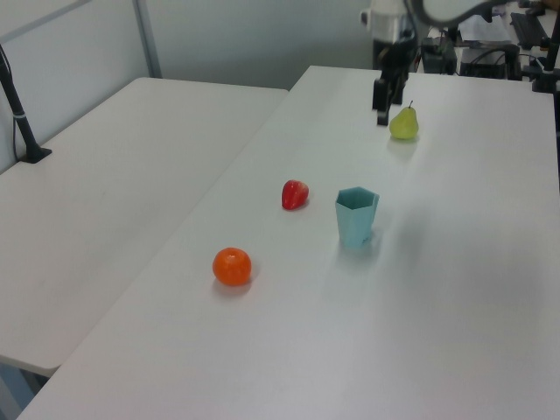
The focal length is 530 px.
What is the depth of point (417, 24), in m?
0.940
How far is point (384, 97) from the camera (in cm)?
98.2
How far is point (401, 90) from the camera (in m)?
1.085
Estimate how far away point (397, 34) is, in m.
0.932
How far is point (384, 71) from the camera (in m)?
0.987
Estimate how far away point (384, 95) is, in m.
0.980
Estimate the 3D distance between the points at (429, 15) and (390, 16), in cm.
11.2
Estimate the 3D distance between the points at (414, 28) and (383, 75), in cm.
9.9
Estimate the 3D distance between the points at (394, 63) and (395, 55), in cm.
1.5
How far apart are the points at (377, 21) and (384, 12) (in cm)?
2.2
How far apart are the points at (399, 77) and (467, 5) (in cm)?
22.6
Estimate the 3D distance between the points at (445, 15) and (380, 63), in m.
0.193
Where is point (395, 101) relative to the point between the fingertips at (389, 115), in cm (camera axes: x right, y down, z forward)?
1.6, -3.2, 2.6
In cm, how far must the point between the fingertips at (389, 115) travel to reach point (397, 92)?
5.2
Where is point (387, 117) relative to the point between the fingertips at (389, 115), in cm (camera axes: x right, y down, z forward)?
-1.6, 1.4, -5.1
